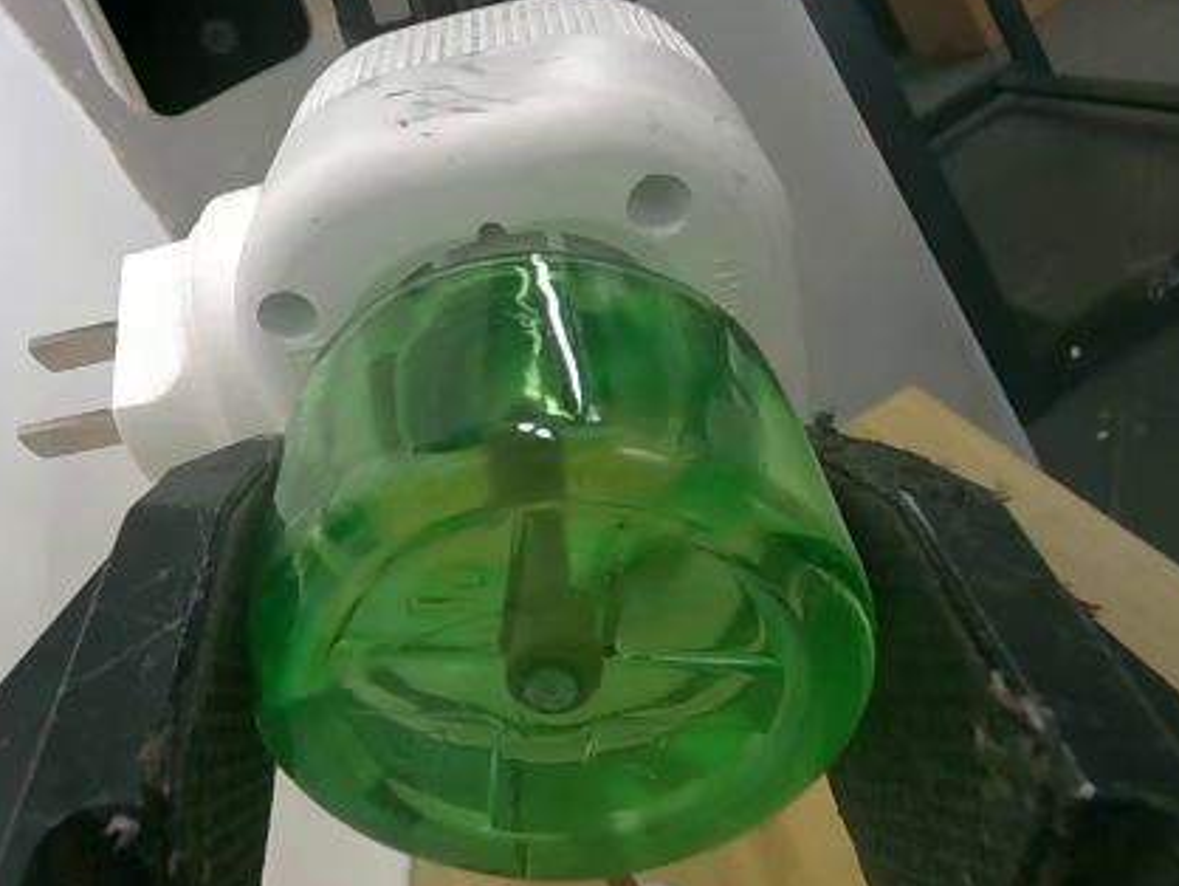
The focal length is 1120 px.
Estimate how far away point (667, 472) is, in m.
0.069
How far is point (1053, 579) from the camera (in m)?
0.069
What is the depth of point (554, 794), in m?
0.079
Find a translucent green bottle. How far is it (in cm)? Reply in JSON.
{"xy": [565, 641], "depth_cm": 7.4}
